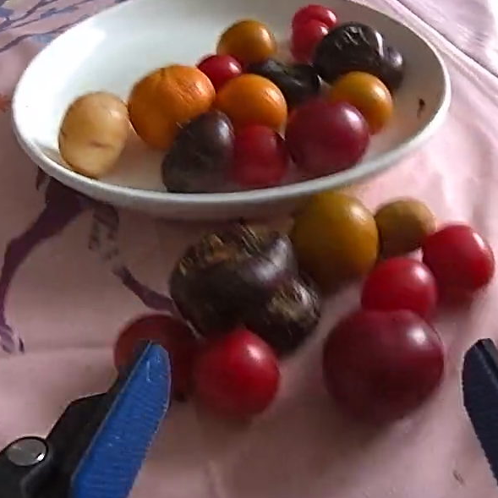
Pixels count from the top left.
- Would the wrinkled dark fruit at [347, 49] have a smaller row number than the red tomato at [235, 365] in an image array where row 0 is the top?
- Yes.
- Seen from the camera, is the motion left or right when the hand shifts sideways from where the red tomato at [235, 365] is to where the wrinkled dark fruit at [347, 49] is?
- Right.
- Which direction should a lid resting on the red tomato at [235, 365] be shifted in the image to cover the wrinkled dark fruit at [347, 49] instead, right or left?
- Right.
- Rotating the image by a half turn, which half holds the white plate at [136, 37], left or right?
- Right.
